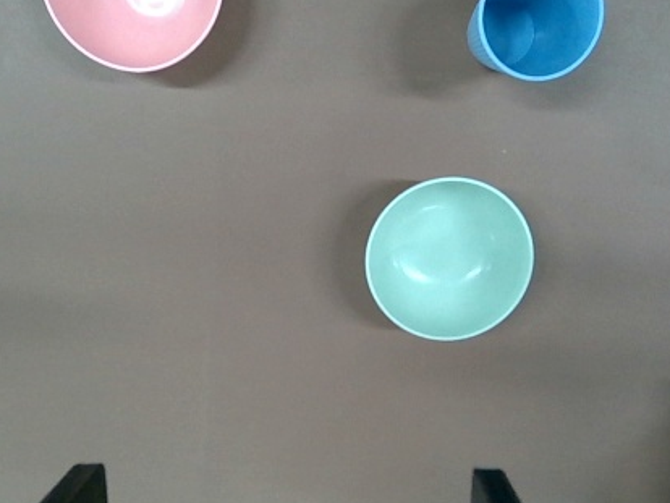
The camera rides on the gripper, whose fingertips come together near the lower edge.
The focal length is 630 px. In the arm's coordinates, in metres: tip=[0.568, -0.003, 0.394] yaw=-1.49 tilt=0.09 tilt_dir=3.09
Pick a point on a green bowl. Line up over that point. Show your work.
Green bowl: at (449, 256)
Where the gripper would land: (324, 231)
Error right in the picture ≈ 0.110 m
Error up in the picture ≈ -0.022 m
Picture right, in the arm's axes = (cos(yaw), sin(yaw)) = (cos(-1.49), sin(-1.49)) = (0.081, -0.997)
Picture up, in the arm's axes = (-sin(yaw), cos(yaw)) = (0.997, 0.081)
Move = error right × picture right + error up × picture up = 0.110 × (0.081, -0.997) + (-0.022) × (0.997, 0.081) = (-0.013, -0.111) m
New position = tip + move = (0.568, -0.003) + (-0.013, -0.111) = (0.555, -0.114) m
Length of the move = √((-0.013)² + (-0.111)²) = 0.112 m
Lined up before the move (within 0.02 m)? 0.112 ≥ 0.02, so no
